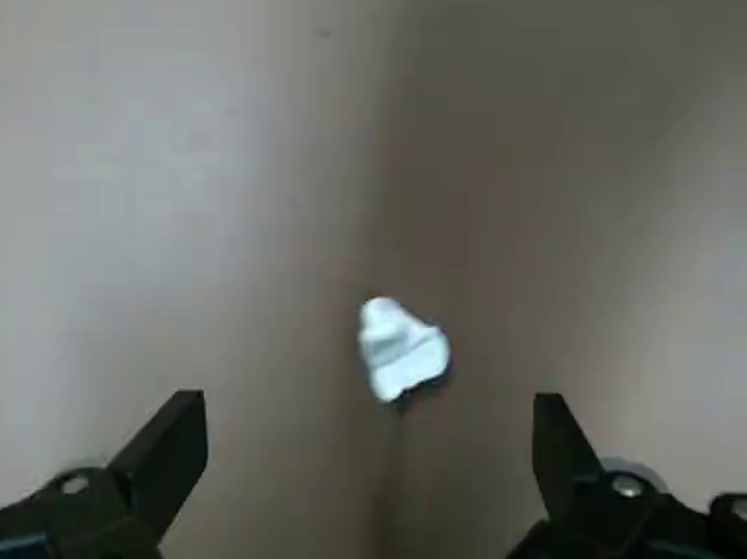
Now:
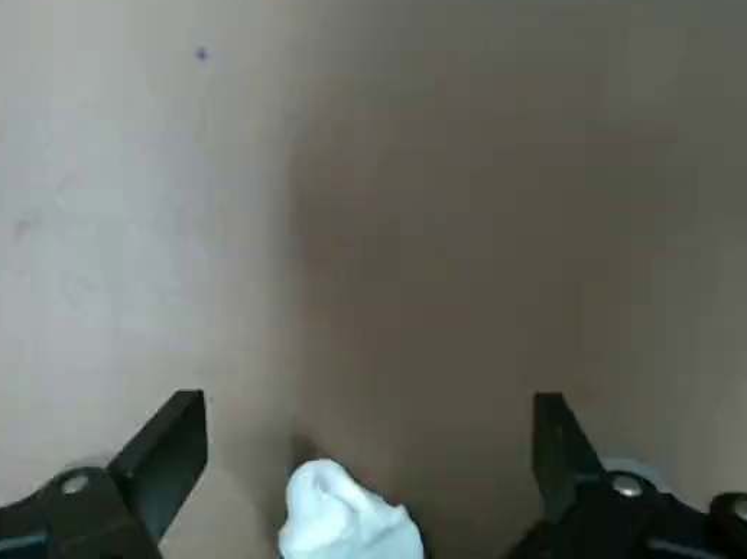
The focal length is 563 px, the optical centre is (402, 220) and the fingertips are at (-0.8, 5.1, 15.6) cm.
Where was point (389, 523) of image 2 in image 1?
[426, 334]
